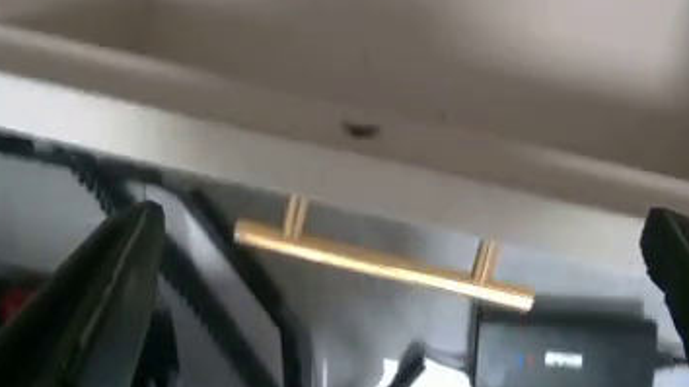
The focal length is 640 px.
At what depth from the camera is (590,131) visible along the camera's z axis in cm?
37.6

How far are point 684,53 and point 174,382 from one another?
0.455m

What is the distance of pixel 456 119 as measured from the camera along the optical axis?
1.247 ft

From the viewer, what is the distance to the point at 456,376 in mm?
767

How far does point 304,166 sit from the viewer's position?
0.215 metres

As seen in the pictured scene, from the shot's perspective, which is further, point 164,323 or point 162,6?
point 164,323

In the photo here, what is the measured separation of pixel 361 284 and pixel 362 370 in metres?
0.111

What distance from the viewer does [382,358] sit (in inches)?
30.84

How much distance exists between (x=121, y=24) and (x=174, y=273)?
223 mm

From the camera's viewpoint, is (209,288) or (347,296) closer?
(209,288)

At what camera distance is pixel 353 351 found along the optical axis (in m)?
0.786

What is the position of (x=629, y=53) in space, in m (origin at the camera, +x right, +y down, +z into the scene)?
(0.168, -0.082, 0.379)

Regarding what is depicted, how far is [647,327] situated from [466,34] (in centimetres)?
52.5

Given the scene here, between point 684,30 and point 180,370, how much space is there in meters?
0.446

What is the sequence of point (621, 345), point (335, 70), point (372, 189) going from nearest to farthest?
point (372, 189) < point (335, 70) < point (621, 345)

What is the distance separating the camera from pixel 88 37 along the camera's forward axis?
1.056 ft

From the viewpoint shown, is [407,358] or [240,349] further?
[407,358]

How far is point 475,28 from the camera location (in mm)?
384

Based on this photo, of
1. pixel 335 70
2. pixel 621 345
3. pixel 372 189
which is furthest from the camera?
pixel 621 345

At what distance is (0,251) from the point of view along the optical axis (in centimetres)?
54.7

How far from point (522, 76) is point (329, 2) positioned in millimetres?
122

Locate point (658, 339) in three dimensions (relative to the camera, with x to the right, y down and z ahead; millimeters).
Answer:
(380, 177, 748)

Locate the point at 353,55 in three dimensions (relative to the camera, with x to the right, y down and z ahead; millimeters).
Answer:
(5, -81, 385)
